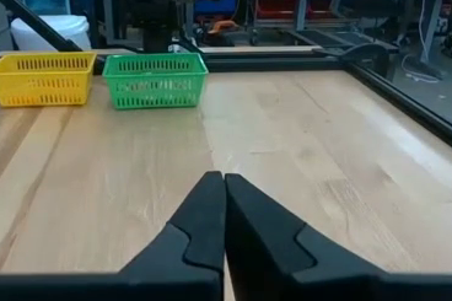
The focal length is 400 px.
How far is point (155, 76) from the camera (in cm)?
56.7
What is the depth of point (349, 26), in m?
3.625
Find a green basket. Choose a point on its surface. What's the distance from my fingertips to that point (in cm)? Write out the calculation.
Where the fingertips would meet: at (226, 189), depth ≈ 10.9 cm
Green basket: at (156, 81), depth ≈ 57.1 cm
Ahead = object depth − fingertip depth = 57.1 − 10.9 = 46.2 cm
Right of the fingertips ≈ -5.6 cm
Down from the fingertips ≈ -7.6 cm
Total distance = √(ahead² + right² + down²) = √(46.2² + (-5.6)² + (-7.6)²) = 47.2 cm
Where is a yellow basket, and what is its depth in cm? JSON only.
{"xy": [33, 78], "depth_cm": 56.7}
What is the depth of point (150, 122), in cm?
55.5
